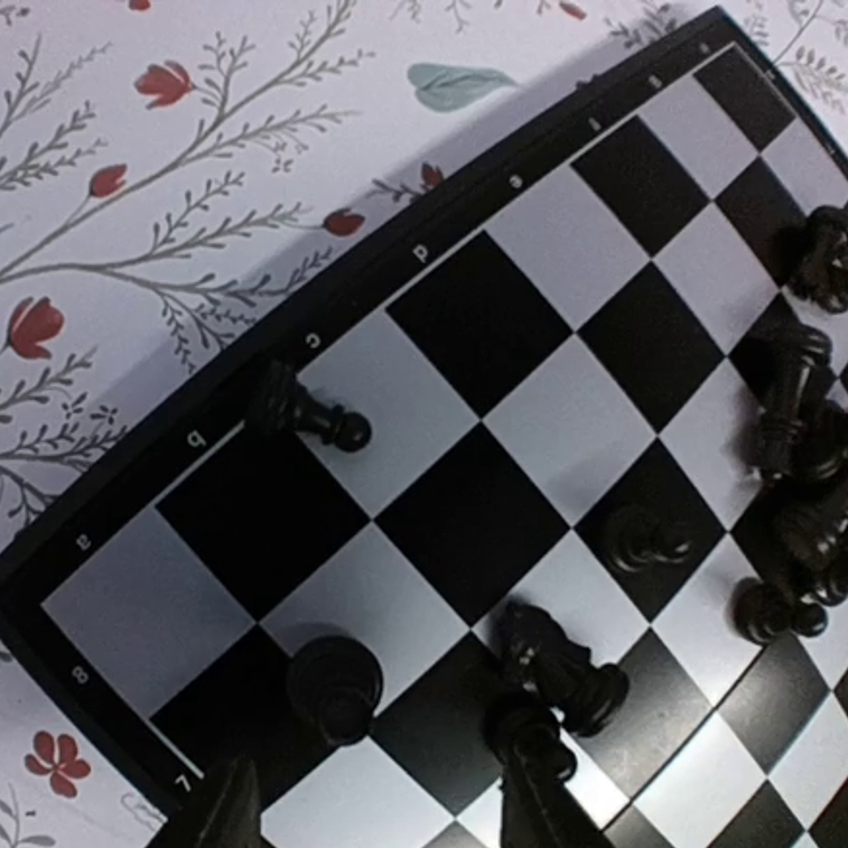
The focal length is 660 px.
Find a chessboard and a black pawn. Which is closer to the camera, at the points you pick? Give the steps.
Chessboard: pixel (545, 346), depth ≈ 14.4 cm
Black pawn: pixel (335, 684), depth ≈ 12.4 cm
Comparison: 12.4 < 14.4
Closer: black pawn
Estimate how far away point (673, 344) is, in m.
0.150
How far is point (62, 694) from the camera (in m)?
0.122
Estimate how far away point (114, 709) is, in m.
0.123
